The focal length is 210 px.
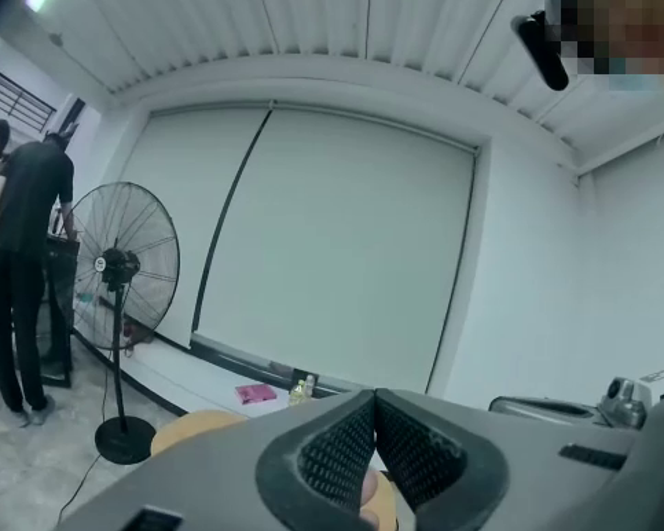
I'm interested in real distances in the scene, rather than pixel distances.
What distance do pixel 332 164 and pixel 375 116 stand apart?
560mm

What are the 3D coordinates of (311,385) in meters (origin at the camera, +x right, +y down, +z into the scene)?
(-0.161, 0.791, 1.255)

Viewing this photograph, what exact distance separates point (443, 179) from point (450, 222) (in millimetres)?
343

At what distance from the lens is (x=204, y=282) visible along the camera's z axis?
1.477 m

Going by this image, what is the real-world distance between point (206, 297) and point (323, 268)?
0.896 metres

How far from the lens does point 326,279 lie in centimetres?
136.5

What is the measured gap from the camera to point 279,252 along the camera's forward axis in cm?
143.0

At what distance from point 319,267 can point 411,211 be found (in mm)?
743

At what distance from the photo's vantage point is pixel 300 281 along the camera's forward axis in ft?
4.543

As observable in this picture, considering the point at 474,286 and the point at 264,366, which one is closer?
the point at 474,286

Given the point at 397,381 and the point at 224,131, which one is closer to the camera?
the point at 397,381

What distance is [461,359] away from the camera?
99.0 centimetres

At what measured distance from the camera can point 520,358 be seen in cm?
92.4

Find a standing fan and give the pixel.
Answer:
[120,273]

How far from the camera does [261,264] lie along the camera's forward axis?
4.702 ft

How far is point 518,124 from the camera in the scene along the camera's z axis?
1.086m

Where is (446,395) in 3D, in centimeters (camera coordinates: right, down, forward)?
(66.2, 77.7, 96.8)

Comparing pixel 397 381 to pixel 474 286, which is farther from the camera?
pixel 397 381
